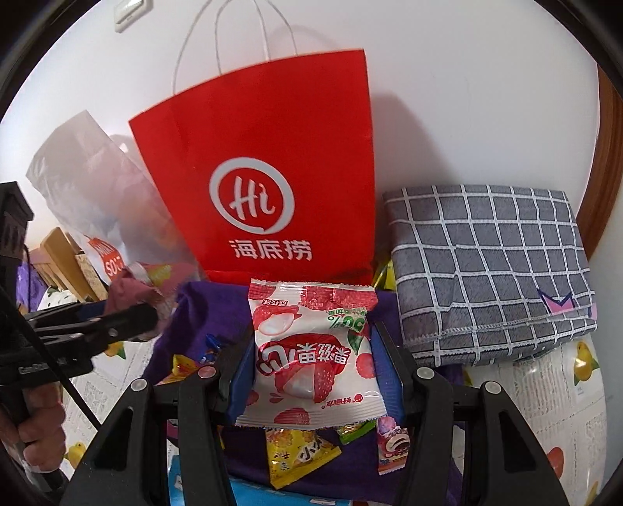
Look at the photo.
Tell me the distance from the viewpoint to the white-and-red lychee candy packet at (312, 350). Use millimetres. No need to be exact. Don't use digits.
One hundred two millimetres.
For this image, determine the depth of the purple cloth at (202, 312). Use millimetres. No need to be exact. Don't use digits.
Three hundred two millimetres.
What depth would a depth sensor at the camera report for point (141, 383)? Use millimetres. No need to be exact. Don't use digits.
Sixty-one millimetres.
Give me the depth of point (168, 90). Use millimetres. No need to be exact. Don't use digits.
Two hundred thirty-five millimetres.
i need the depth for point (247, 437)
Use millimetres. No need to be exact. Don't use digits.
One hundred eighty-six millimetres.
